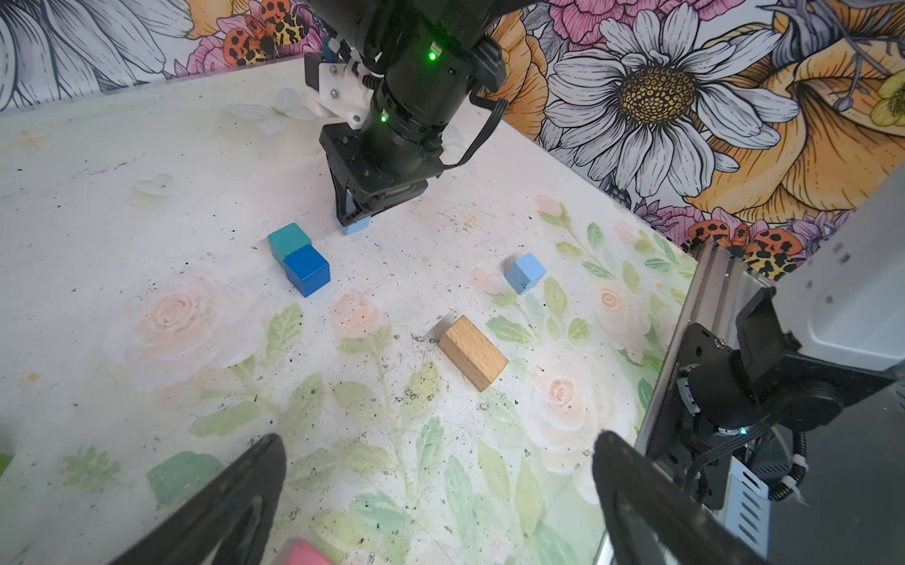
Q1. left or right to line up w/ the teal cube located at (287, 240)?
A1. My answer: left.

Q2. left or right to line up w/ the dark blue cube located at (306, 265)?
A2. My answer: left.

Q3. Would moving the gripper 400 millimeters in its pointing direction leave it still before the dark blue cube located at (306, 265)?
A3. Nope

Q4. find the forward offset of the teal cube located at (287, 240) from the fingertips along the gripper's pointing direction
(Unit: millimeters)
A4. 231 millimeters ahead.

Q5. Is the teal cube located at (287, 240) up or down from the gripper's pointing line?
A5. Move the gripper down.

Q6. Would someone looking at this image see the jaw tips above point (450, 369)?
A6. Nope.

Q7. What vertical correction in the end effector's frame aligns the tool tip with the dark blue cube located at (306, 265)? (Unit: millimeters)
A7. Move the gripper 43 millimeters down.

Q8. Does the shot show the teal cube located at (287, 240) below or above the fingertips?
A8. The teal cube located at (287, 240) appears above the fingertips in the shot.

